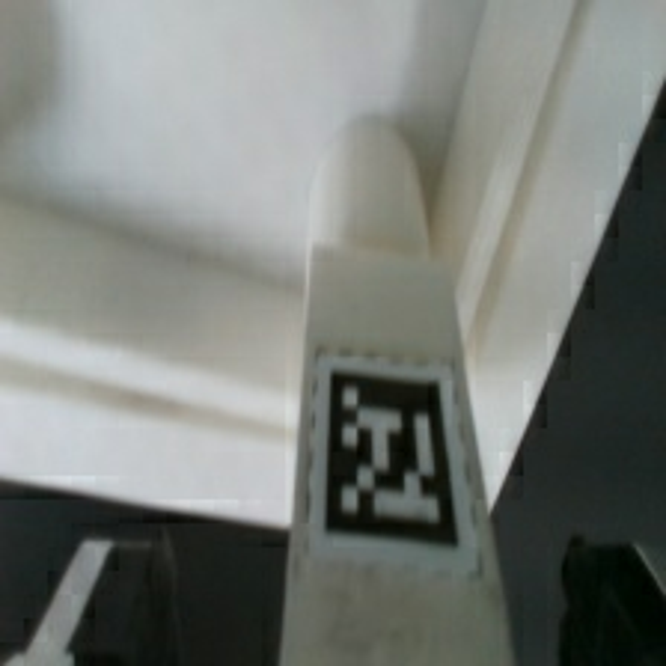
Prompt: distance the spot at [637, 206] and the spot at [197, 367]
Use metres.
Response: They're about 0.135 m apart.

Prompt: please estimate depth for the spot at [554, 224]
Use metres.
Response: Looks like 0.108 m.

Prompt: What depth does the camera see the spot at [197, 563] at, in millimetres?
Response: Maybe 207 mm.

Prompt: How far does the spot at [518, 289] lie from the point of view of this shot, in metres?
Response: 0.116 m from the camera.

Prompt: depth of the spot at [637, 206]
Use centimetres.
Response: Around 14.6 cm.

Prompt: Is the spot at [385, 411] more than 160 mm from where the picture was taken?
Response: No.

